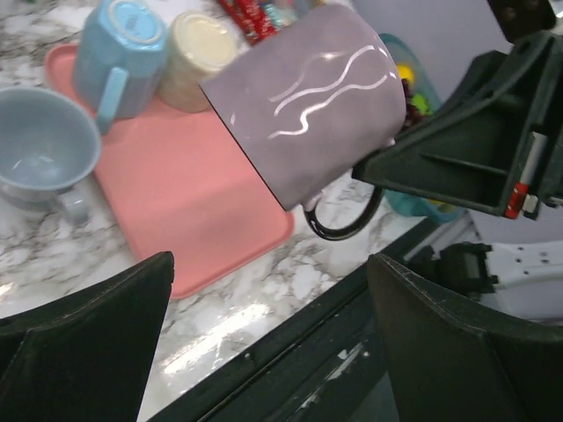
### Is the point at <154, 244> out past 20cm from the camera? Yes or no?
Yes.

### How far does the point at <413, 381> lie from the point of view of this shot?
9.7cm.

### Camera-to-point at <281, 171> range?
17.0cm.

### Work out how far the point at <207, 122> is from the point at <321, 368>.
36.5cm.

### distance from camera to the point at <149, 397>?
33.7cm.

### What's the distance from my viewpoint to the point at <321, 368>?
46.2cm.

### how far apart the point at <413, 381> and the point at <487, 207>
13.9cm.

### Taking depth into account, what's the distance between the point at <154, 244> and the point at <149, 397>?
15.4cm.

